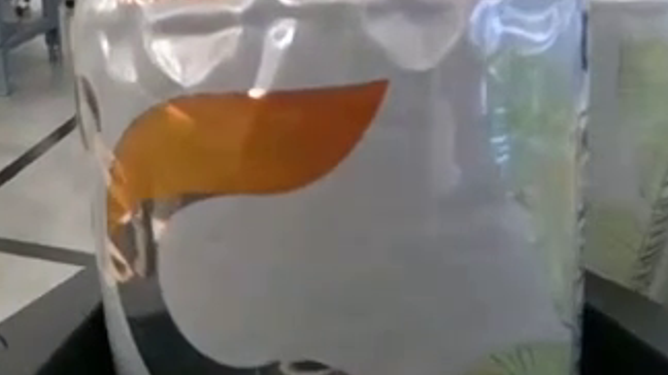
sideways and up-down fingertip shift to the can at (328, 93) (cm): 0.5 to the left, then 4.1 up
